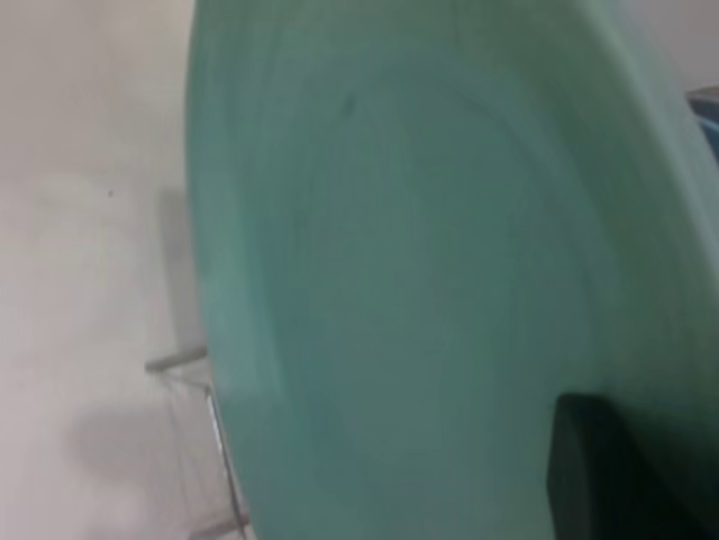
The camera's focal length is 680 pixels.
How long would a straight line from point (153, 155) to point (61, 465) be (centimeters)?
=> 15.7 cm.
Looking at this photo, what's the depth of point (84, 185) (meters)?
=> 0.339 m.
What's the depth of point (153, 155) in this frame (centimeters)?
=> 35.5 cm.
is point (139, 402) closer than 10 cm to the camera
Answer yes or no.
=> No.
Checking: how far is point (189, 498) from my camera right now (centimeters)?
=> 33.2 cm.
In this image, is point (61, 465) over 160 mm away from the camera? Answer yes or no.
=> Yes.
